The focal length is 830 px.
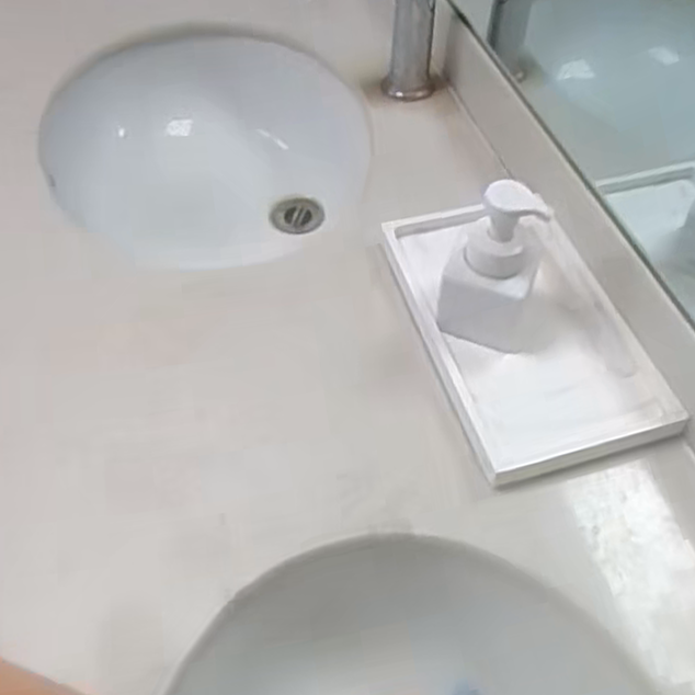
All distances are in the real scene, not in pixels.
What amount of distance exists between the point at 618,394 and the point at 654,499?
8.5 cm

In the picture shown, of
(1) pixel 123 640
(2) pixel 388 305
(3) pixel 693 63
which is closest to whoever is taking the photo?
(1) pixel 123 640

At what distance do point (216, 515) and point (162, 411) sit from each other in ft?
0.331

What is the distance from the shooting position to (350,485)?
62.3 cm

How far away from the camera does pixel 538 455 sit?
613 millimetres

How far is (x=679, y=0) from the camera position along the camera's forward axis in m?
1.050

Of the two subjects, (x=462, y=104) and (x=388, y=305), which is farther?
(x=462, y=104)

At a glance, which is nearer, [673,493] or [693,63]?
[673,493]

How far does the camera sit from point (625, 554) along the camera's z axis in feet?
1.925

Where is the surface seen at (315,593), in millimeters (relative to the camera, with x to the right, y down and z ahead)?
(-21, 160, 584)

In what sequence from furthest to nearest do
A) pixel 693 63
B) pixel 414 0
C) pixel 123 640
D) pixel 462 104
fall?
pixel 693 63 → pixel 462 104 → pixel 414 0 → pixel 123 640

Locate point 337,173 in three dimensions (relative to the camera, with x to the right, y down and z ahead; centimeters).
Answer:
(-1.4, -22.6, 105.9)

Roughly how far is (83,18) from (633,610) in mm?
922

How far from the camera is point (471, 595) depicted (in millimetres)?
584

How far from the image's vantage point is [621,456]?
0.618 m

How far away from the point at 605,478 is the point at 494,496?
81 mm

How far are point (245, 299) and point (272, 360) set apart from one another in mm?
69

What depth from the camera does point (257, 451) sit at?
644mm

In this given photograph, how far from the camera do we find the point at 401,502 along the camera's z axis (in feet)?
1.996

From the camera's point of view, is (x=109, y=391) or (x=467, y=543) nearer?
(x=467, y=543)

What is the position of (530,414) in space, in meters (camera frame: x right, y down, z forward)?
(0.138, 0.049, 0.637)

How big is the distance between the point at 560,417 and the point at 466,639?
17.1cm

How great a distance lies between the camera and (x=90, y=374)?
0.686 m
